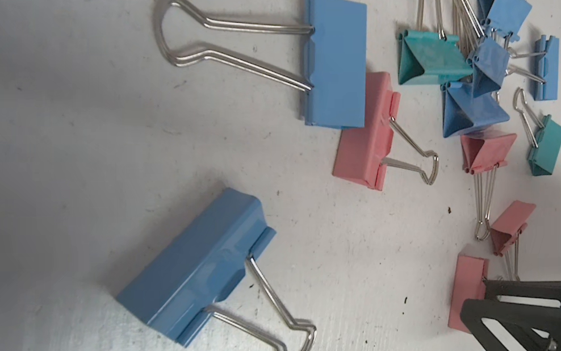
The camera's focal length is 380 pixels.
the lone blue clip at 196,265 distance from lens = 5.5 inches.
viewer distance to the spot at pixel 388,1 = 8.0 inches.
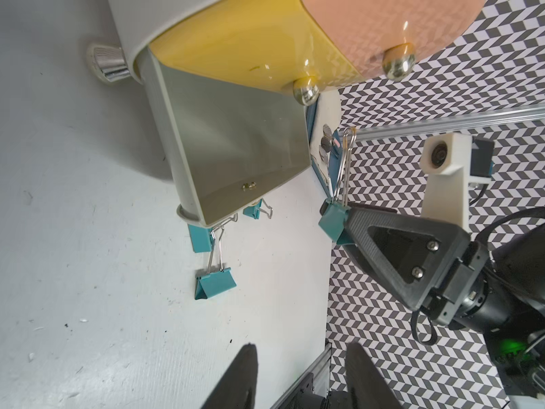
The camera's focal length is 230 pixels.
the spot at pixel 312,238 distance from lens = 25.2 inches.
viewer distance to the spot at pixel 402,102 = 27.1 inches.
